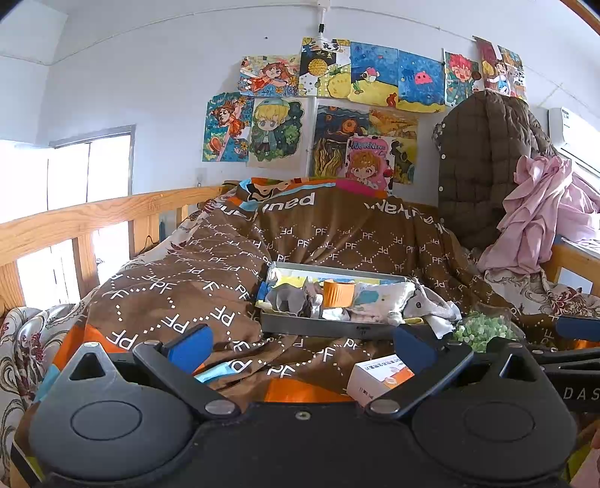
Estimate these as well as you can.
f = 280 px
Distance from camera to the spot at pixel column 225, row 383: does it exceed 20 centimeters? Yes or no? yes
